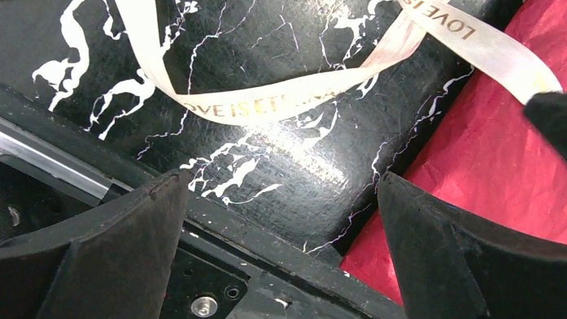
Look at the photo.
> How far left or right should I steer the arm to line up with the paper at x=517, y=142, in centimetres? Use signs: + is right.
15.5
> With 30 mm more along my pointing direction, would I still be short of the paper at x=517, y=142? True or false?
True.
